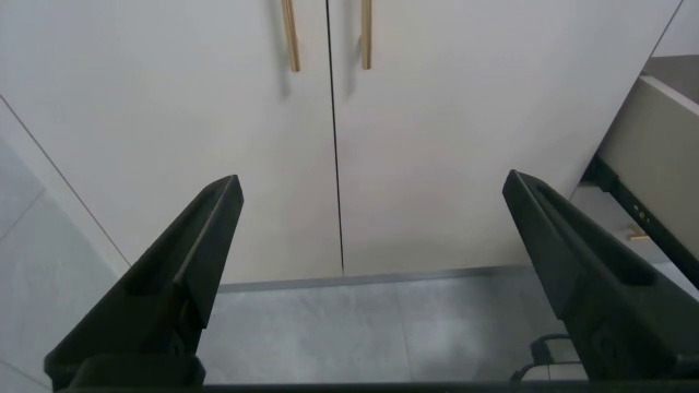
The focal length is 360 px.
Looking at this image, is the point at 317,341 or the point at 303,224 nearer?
the point at 303,224

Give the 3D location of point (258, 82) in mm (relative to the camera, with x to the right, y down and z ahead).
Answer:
(-101, -135, 412)

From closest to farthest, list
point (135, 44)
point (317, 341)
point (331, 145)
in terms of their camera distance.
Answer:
point (135, 44)
point (331, 145)
point (317, 341)

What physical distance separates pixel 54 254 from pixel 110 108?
0.256 meters

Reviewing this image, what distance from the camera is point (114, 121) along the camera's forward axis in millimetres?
437

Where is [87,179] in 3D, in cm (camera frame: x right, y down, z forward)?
(-36.3, -2.8, 50.1)

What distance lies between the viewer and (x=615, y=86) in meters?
0.450

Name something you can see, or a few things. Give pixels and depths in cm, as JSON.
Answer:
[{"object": "closed cupboard doors", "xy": [327, 130], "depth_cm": 46.2}]

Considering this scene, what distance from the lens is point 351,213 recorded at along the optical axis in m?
0.569

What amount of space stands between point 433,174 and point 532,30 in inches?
8.59

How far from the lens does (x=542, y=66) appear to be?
1.386ft

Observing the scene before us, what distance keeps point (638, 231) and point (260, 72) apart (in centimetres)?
72.3

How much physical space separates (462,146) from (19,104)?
554mm

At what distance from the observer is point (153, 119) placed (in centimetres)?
43.6

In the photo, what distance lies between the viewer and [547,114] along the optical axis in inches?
18.52

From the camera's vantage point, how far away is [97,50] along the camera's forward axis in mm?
377

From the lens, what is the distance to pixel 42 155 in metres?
0.471

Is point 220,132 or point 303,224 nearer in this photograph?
point 220,132
